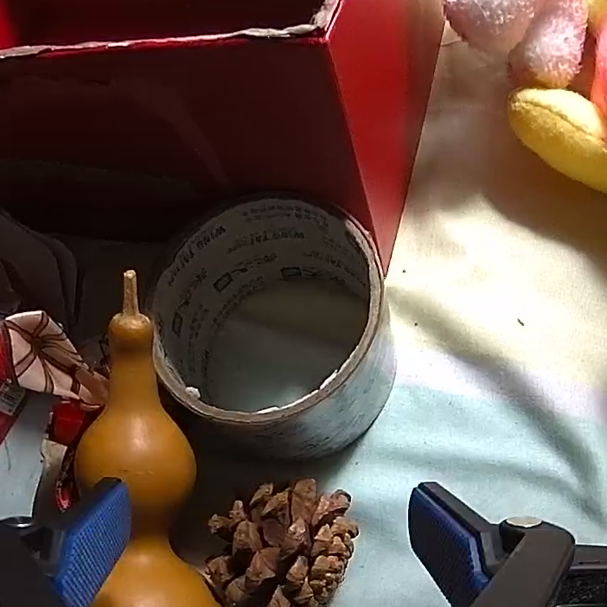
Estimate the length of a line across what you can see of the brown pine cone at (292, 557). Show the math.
Real span ≈ 4.6 cm
Edges: (207, 524), (343, 578)
Span in the image = √((343 − 207)² + (578 − 524)²) = 146 px
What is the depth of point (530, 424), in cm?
22.4
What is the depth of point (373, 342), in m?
0.195
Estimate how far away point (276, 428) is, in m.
0.202
